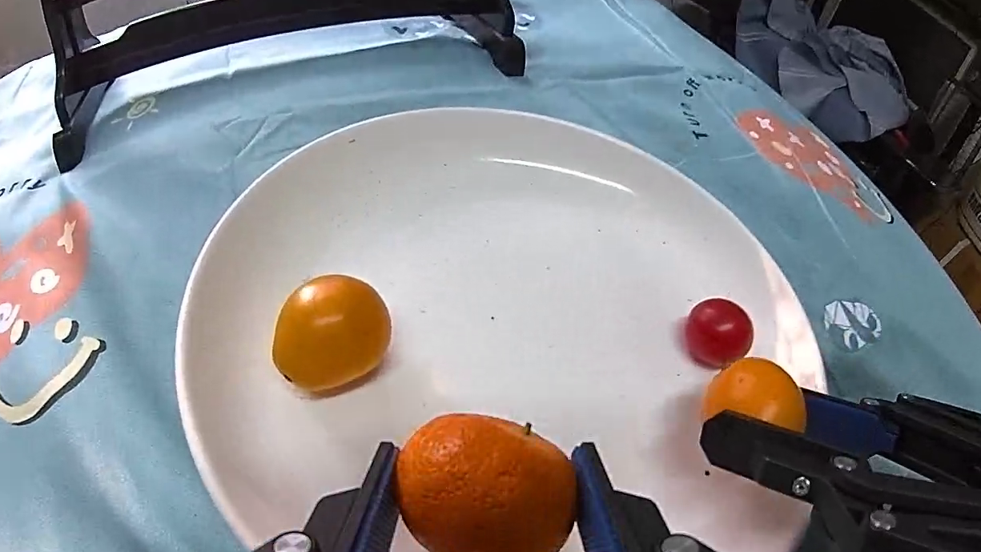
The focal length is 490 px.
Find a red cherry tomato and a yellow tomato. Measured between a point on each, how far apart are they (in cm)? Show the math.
Red cherry tomato: pixel (719, 331), depth ≈ 18.8 cm
Yellow tomato: pixel (331, 333), depth ≈ 14.9 cm
Difference in the image plane ≈ 14.5 cm
Depth difference = 18.8 − 14.9 = 3.9 cm
Total distance = √(difference in the image plane² + depth difference²) = √(14.5² + 3.9²) = 15.0 cm
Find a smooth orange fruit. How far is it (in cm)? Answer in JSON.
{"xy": [757, 393], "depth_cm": 14.3}
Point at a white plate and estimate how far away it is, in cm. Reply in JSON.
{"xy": [533, 205], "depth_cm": 24.4}
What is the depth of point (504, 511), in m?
0.099
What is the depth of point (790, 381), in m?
0.144
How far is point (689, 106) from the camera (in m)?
0.342
